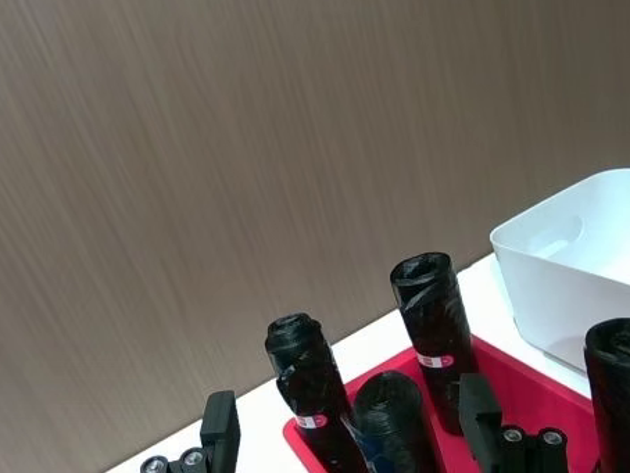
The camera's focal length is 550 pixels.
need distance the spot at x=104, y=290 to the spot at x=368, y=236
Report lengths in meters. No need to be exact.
0.29 m
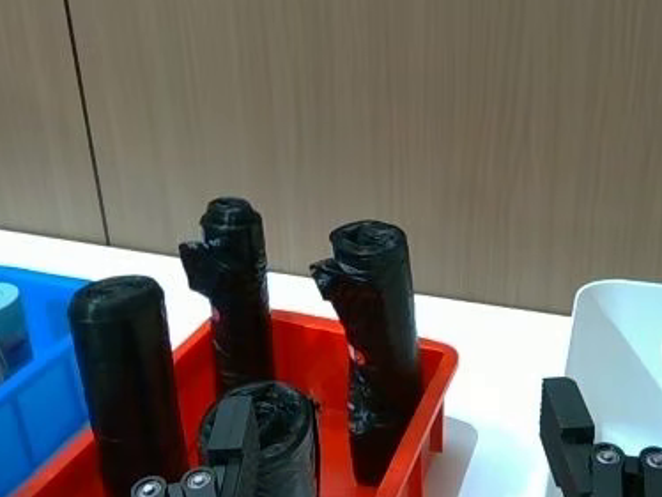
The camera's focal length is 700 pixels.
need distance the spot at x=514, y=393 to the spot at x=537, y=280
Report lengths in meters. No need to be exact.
0.13 m
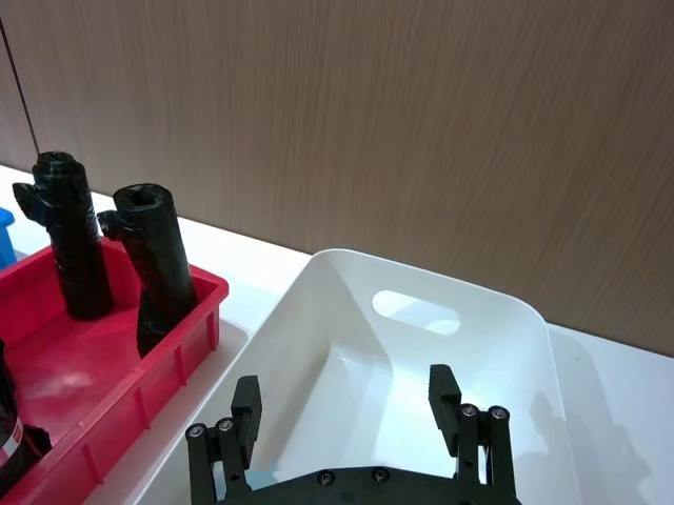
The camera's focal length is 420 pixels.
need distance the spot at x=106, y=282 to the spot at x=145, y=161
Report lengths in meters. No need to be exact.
0.23 m
